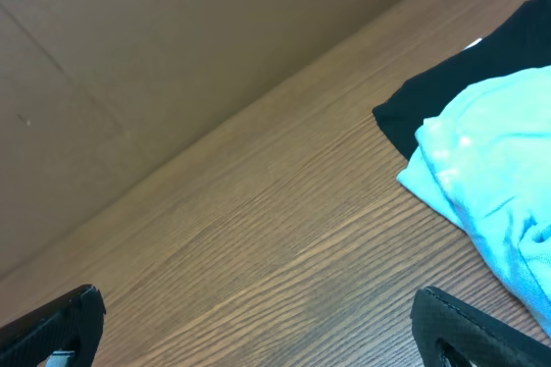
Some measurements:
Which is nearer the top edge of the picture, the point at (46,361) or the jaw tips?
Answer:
The jaw tips.
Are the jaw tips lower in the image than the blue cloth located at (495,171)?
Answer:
Yes.
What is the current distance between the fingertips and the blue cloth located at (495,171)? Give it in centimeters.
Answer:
22.5 cm.
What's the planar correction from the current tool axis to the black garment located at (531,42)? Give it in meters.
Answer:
Right 0.282 m, then up 0.062 m.
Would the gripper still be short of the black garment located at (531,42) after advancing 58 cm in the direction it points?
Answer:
No.
